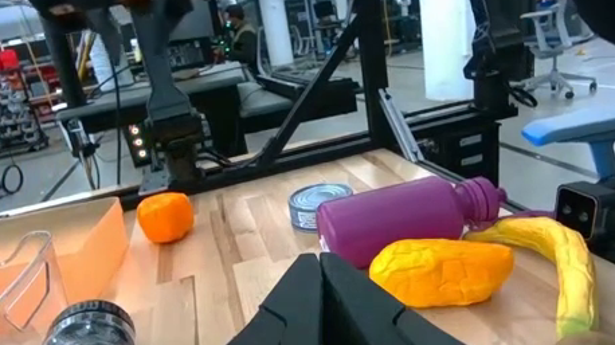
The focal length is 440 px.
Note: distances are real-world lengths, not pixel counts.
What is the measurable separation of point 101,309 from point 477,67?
793 millimetres

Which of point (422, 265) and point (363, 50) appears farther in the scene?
point (363, 50)

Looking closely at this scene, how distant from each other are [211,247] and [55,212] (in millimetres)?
218

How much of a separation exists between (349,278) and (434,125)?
788 mm

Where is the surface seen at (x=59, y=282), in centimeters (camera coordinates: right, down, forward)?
(-22.2, 9.9, 37.1)

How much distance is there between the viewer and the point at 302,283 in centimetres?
8.5

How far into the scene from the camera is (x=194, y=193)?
0.741m

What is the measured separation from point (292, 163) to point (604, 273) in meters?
0.499

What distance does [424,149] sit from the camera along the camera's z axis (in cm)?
83.5

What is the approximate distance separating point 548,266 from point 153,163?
2.241ft

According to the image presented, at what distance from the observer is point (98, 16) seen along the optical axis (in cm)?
40.4

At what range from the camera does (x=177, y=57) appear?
3.939ft

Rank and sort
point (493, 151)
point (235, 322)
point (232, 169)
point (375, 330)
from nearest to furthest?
1. point (375, 330)
2. point (235, 322)
3. point (232, 169)
4. point (493, 151)

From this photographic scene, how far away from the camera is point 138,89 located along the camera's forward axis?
1.026 m

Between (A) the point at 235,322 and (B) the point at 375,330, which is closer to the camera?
(B) the point at 375,330

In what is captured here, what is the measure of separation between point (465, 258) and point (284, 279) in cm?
29.6

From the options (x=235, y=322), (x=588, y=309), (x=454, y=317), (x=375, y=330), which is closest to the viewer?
(x=375, y=330)

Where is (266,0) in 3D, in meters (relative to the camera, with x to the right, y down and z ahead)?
(-0.384, -1.576, 4.049)

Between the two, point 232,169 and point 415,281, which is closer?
point 415,281

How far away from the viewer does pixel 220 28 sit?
116.3 cm

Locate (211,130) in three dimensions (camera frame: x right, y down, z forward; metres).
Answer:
(-0.240, -0.103, 1.074)

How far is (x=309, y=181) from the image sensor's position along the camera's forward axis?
0.709 meters

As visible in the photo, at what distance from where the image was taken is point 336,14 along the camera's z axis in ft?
13.935
